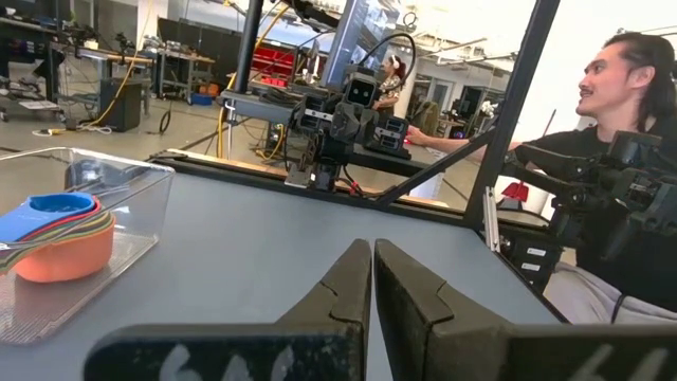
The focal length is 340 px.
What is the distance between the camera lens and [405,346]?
71mm

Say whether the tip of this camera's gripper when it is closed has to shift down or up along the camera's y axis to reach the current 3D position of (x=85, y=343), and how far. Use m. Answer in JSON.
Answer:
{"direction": "down", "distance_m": 0.113}

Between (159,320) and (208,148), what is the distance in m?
3.997

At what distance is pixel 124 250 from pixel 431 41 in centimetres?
500.2

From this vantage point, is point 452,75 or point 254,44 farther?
point 452,75

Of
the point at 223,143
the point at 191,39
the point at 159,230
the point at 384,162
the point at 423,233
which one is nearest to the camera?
the point at 159,230

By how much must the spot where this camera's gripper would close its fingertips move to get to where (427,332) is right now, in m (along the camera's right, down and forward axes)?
(0.005, 0.005, -0.051)

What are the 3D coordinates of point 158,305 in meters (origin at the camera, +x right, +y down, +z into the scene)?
(-0.195, 0.118, 0.362)

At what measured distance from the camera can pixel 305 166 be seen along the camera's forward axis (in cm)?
85.5

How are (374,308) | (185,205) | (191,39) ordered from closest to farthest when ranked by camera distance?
(374,308) → (185,205) → (191,39)

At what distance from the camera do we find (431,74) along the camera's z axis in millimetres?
4824

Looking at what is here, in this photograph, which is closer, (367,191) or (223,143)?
(367,191)

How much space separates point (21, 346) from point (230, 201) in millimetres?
406

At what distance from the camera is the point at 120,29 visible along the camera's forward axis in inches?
185.21

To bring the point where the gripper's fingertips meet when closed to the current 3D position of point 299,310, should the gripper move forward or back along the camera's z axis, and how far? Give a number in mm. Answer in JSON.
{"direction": "back", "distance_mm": 47}

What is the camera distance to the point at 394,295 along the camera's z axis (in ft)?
0.261

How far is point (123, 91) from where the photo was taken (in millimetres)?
4244

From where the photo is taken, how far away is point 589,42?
155.16 inches

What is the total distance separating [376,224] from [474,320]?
0.667 metres

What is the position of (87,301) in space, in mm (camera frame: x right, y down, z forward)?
(-259, 109, 346)

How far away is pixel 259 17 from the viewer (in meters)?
1.190

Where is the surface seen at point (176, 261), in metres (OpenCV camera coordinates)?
(-0.215, 0.088, 0.444)

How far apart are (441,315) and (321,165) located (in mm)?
723

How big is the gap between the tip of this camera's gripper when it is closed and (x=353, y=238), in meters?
0.528

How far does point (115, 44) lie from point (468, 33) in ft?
15.949

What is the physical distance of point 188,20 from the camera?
4.818 metres

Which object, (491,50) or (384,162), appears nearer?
(384,162)
